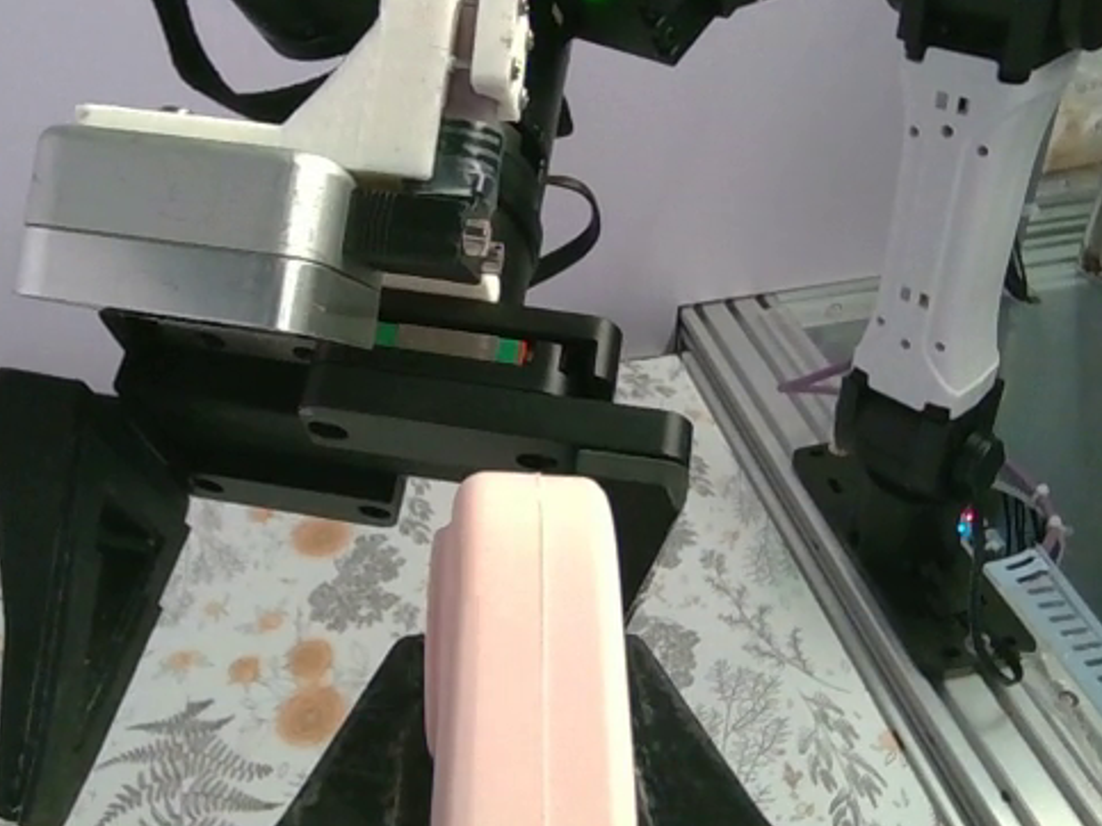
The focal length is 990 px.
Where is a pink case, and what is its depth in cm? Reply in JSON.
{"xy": [532, 824], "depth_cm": 5.4}
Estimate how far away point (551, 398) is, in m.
0.18
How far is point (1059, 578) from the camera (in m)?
0.62
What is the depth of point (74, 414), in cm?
17.8
